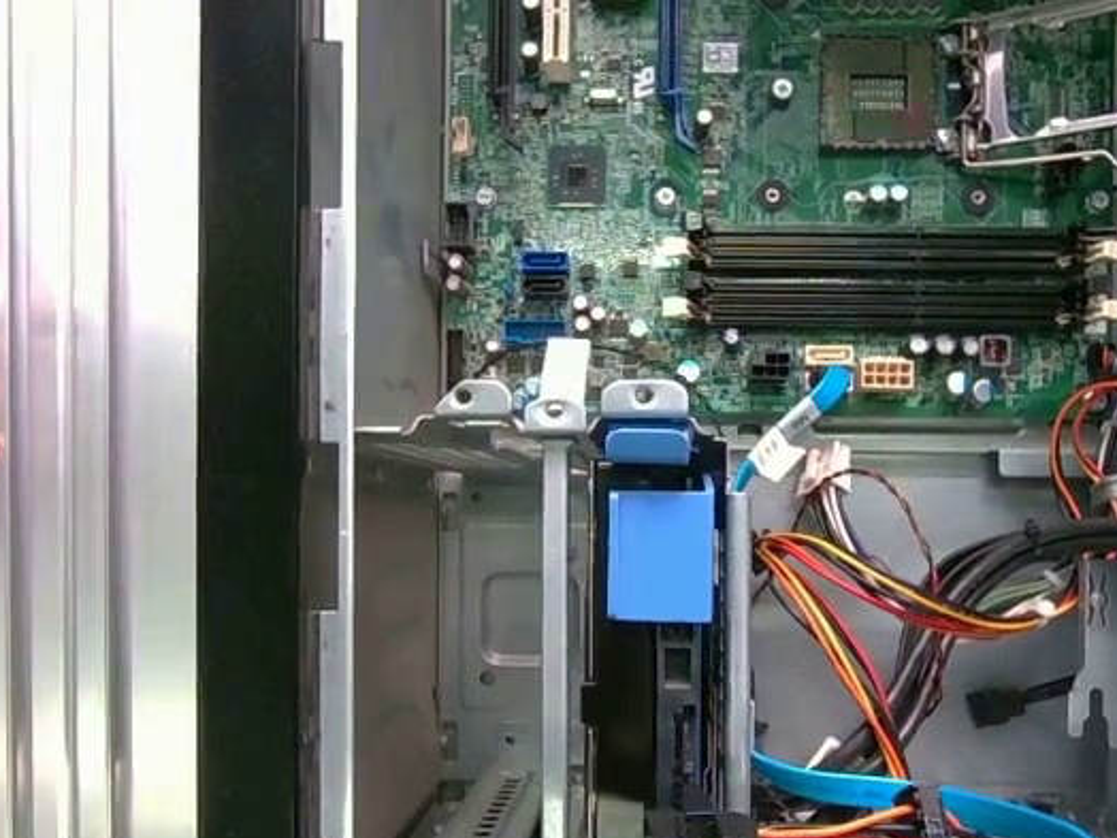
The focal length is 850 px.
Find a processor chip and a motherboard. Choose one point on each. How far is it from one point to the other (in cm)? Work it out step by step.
Processor chip: at (877, 79), depth: about 30.7 cm
Motherboard: at (721, 190), depth: about 30.9 cm
Offset across the image: about 7.0 cm
Depth offset = 30.9 - 30.7 = 0.2 cm
Straight-line distance = sqrt(offset across the image^2 + depth offset^2) = sqrt(7.0^2 + 0.2^2) = 7.0 cm
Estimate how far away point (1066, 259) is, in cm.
30.1
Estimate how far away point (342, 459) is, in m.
0.161
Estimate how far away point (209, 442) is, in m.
0.154
